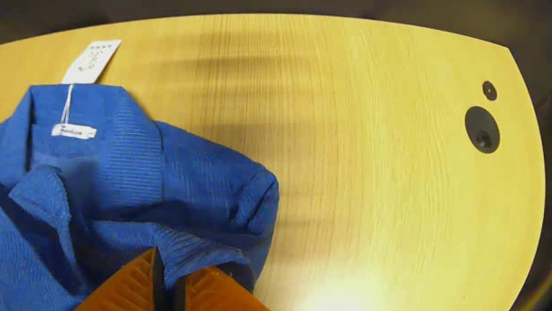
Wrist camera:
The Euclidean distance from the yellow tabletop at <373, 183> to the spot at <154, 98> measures 23cm.
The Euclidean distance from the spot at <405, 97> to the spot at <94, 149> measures 32cm.
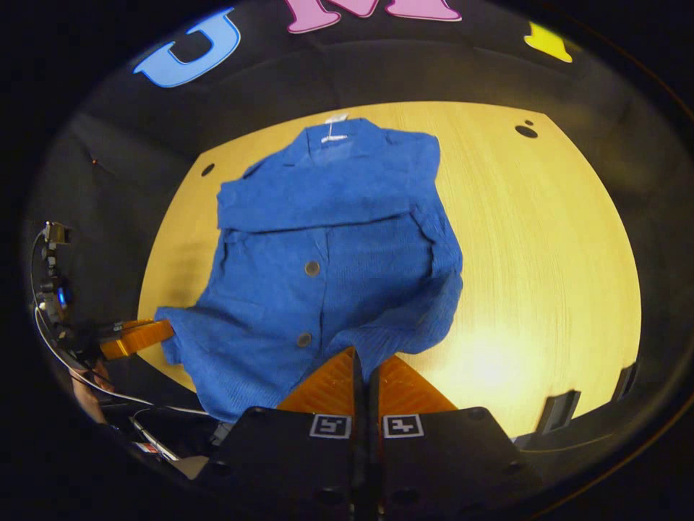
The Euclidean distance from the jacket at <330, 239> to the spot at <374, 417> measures 26cm.
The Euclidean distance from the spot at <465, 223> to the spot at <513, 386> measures 25cm.
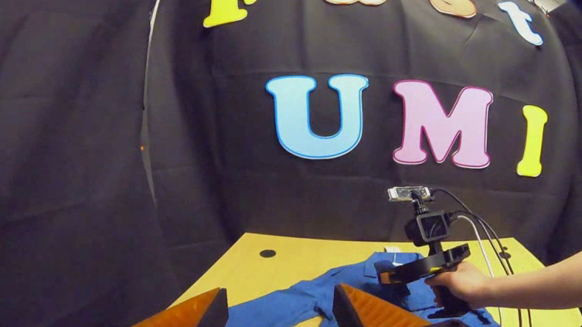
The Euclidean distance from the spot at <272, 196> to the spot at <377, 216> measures 39cm.
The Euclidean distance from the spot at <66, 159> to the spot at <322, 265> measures 87cm.
